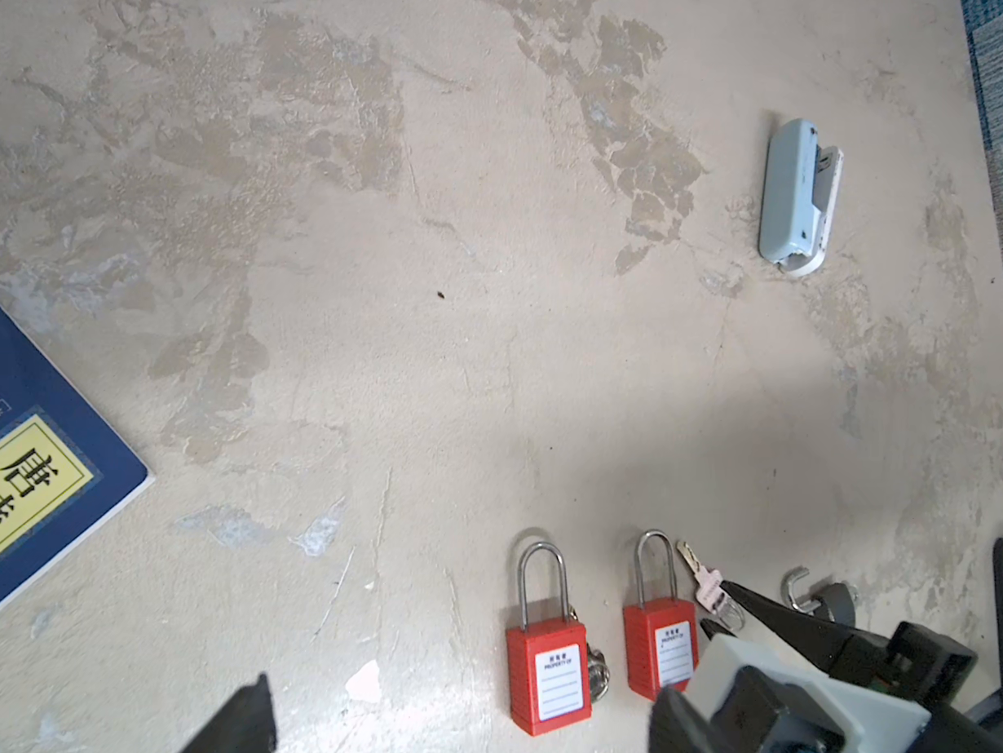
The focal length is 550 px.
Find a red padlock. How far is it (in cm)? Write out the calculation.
Position in the image: (549, 646)
Opposite edges: (507, 640), (586, 635)
Size in pixels = sqrt((586 - 507)^2 + (640 - 635)^2) = 79 px
Real size ≈ 4.2 cm
Distance = focal length * real size / size in pixels = 550 * 4.2 / 79 = 29.2 cm
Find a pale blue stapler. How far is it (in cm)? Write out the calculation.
Position in the image: (804, 167)
Opposite edges: (763, 192), (834, 203)
Size in pixels = sqrt((834 - 763)^2 + (203 - 192)^2) = 72 px
Real size ≈ 5.4 cm
Distance = focal length * real size / size in pixels = 550 * 5.4 / 72 = 41.2 cm
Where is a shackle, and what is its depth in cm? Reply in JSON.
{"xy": [537, 544], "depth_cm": 30.4}
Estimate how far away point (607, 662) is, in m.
0.319
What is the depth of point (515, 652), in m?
0.284
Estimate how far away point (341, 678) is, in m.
0.255
